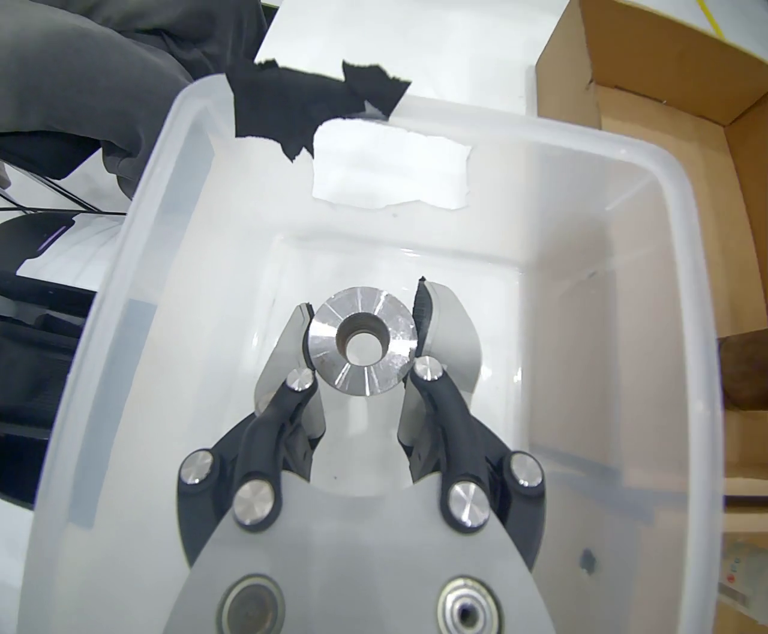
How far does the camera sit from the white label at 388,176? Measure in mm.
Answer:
136 mm.
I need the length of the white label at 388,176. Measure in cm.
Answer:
7 cm.
